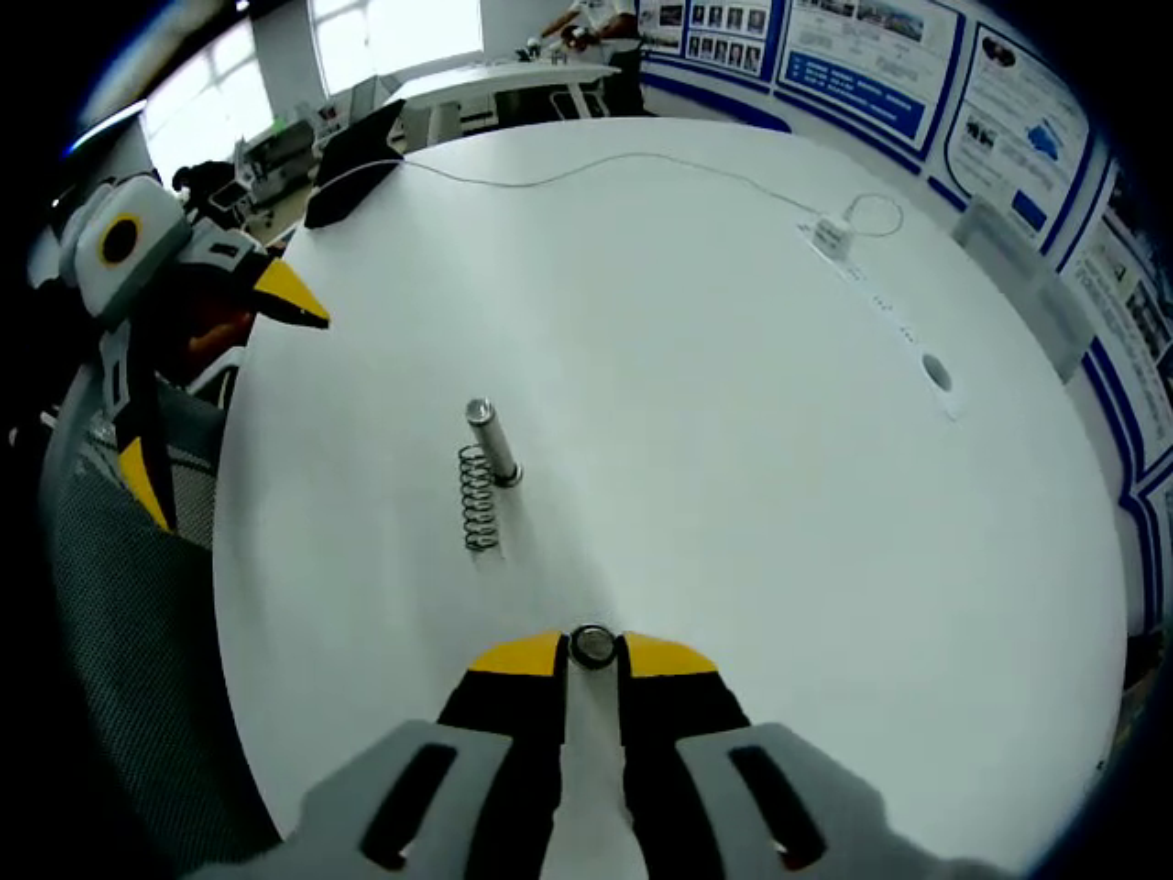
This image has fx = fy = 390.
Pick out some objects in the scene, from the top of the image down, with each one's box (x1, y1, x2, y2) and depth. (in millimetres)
- white power adapter: [812, 214, 854, 260]; 282 mm
- metal spring: [458, 446, 499, 552]; 179 mm

